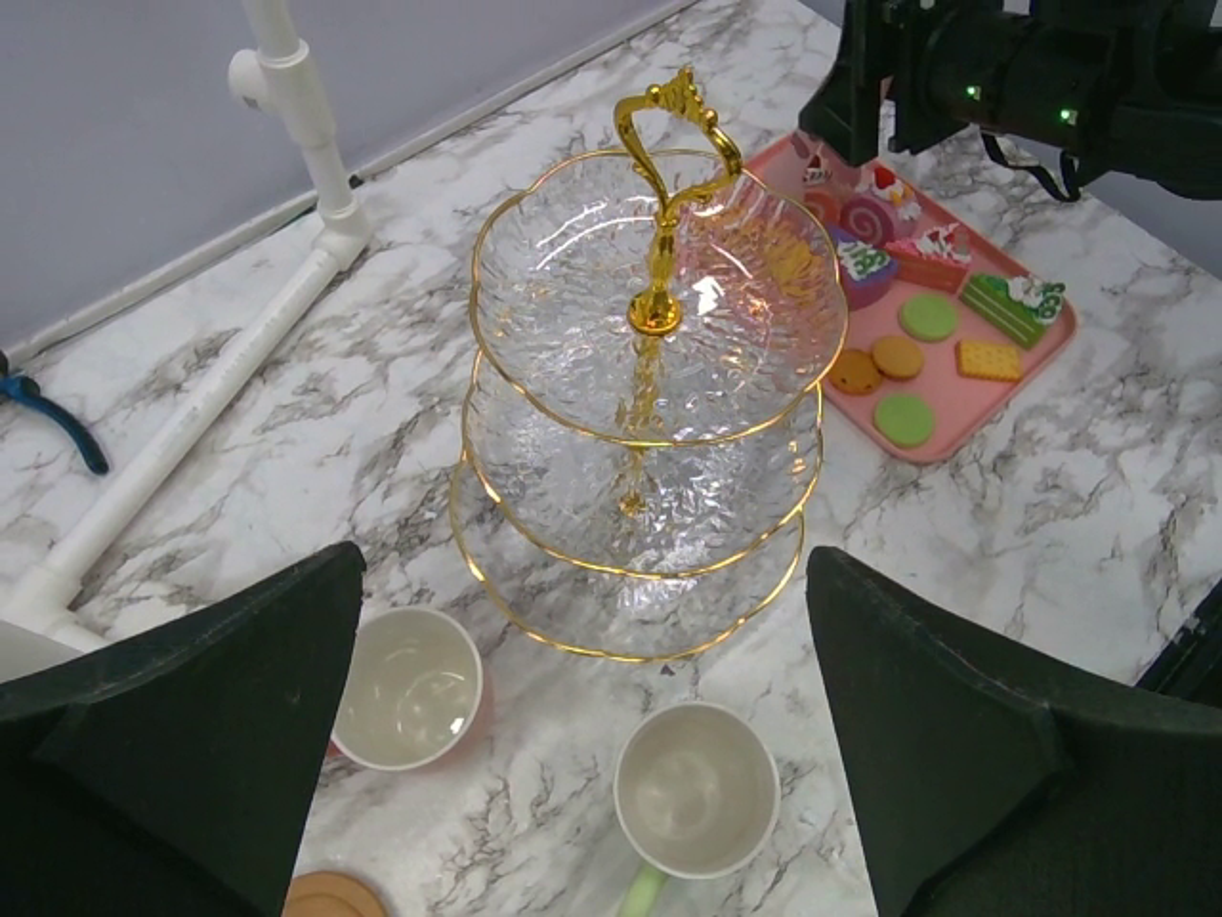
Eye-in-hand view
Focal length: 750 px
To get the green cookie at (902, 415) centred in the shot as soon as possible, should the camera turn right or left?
right
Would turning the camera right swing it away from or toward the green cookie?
toward
